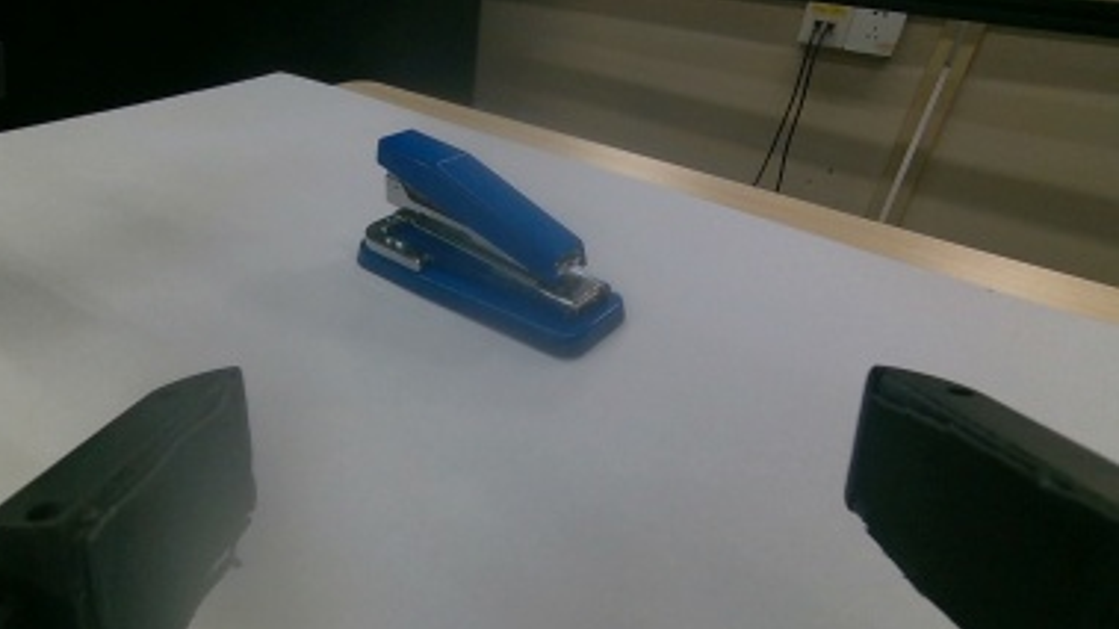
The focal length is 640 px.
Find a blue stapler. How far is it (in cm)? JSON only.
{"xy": [467, 246], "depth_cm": 29.5}
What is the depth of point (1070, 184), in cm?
112.6
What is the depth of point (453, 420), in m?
0.236
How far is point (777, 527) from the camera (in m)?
0.201
